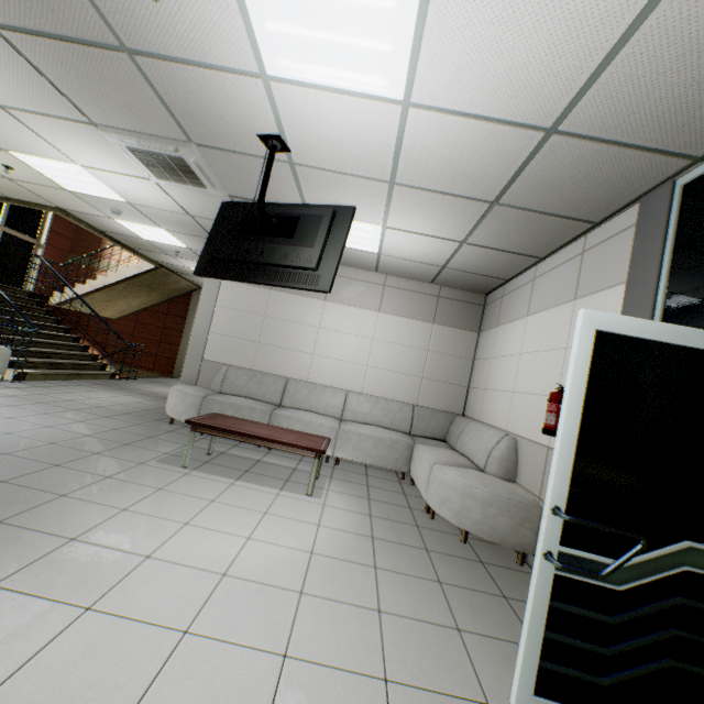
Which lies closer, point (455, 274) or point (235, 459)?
point (235, 459)

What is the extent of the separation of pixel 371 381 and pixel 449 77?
469 cm

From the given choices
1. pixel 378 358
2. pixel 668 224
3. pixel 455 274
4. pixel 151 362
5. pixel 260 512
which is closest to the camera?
pixel 668 224

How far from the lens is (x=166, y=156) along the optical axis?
3.71 metres

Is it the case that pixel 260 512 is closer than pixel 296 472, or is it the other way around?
pixel 260 512

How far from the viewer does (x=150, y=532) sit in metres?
2.51

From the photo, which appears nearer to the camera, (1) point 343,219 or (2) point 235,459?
(1) point 343,219

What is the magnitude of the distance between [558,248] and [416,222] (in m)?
1.64

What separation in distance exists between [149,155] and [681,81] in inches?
174

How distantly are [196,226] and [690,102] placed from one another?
6049mm

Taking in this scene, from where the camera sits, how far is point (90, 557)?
2123mm

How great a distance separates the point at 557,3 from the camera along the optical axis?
1641mm

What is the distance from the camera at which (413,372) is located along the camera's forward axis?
628 centimetres

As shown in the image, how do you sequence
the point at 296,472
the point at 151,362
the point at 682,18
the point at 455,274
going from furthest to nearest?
the point at 151,362, the point at 455,274, the point at 296,472, the point at 682,18

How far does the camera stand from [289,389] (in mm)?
6066

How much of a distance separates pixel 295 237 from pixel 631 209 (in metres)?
2.90

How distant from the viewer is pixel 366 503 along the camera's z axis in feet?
13.2

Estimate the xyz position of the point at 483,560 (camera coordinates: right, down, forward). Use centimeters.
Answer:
(120, 190, 321)

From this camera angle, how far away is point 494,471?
396 centimetres

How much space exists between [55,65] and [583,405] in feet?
14.5

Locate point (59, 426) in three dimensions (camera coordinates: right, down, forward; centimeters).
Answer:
(-367, 93, 442)

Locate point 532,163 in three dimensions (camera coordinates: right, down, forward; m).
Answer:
(1.40, -1.46, 2.72)

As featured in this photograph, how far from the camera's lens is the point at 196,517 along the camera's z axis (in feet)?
9.41
